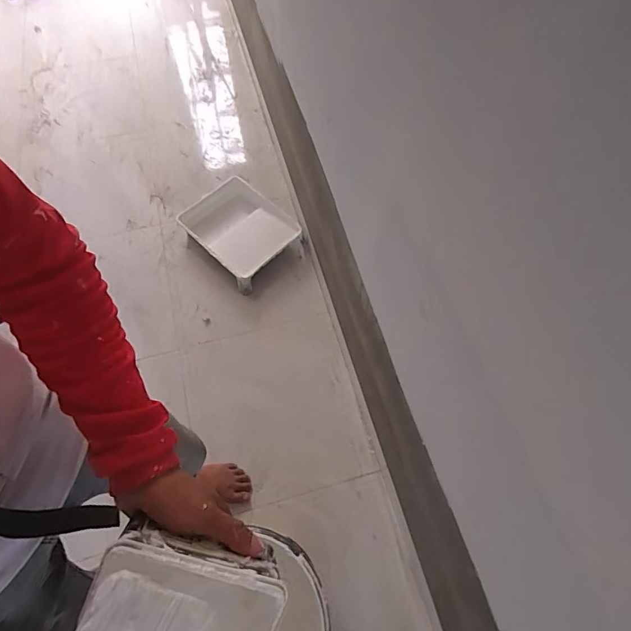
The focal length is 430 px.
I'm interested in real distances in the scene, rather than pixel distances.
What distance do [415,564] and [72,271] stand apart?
1.057 m

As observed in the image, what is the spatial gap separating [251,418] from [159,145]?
119.9 cm

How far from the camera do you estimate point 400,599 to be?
41.26 inches

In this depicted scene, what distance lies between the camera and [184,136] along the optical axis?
1.775 m

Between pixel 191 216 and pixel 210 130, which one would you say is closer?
pixel 191 216

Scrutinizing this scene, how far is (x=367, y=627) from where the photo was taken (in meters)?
1.037

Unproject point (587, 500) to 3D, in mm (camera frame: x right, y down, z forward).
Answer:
(296, 202, 476)

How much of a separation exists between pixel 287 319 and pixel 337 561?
0.687 meters

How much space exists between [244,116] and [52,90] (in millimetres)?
918

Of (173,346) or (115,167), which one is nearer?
(173,346)

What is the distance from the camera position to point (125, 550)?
31.6 centimetres

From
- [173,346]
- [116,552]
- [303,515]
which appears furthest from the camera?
[173,346]

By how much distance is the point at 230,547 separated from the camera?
0.358m

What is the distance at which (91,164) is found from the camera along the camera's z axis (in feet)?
5.700

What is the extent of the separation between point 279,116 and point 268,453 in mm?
1261

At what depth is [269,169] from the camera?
66.16 inches

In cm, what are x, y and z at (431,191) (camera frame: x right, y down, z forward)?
(20.0, -21.5, 74.4)

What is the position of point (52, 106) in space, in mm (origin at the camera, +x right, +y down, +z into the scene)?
(-1160, -924, 1869)

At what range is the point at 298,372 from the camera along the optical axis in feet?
4.170

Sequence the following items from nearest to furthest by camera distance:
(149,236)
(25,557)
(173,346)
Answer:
1. (25,557)
2. (173,346)
3. (149,236)

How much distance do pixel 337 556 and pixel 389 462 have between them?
1.011 ft

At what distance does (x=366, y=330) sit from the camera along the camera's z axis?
0.940m

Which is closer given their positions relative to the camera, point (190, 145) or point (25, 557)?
point (25, 557)
